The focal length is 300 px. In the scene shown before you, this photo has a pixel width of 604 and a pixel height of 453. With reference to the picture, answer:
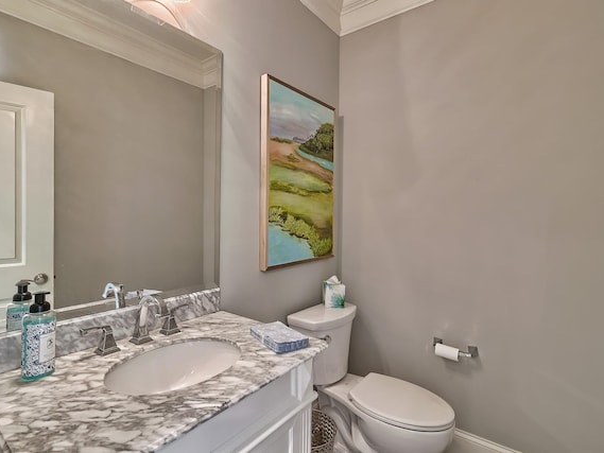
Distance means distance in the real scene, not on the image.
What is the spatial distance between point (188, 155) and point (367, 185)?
1124 millimetres

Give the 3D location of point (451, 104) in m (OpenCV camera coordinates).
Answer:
(0.81, -0.66, 1.62)

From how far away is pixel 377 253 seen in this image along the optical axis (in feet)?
6.16

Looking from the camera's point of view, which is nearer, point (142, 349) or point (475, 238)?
point (142, 349)

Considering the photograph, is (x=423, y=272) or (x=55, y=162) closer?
(x=55, y=162)

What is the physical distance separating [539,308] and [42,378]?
6.11ft

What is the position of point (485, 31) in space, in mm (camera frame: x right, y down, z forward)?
(933, -993, 1523)

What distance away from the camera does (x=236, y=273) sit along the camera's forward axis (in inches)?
53.5

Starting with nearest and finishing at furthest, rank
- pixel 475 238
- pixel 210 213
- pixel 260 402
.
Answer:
1. pixel 260 402
2. pixel 210 213
3. pixel 475 238

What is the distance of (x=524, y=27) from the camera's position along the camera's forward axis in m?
1.43

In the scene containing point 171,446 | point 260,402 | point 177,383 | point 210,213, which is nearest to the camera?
point 171,446

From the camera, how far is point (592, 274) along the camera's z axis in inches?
51.0

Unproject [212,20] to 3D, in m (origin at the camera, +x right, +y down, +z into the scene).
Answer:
(-0.37, -0.85, 1.24)

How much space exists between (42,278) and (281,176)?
102cm

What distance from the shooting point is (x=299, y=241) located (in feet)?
5.45

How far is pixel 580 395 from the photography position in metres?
1.32

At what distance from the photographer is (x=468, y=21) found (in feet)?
5.15

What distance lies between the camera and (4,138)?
78 cm

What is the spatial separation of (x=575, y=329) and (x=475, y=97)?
1.19 metres

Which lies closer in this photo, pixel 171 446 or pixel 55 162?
pixel 171 446

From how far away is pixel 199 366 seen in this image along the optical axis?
0.96 metres

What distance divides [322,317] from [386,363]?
24.1 inches

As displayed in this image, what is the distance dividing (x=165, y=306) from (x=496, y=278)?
4.99 feet
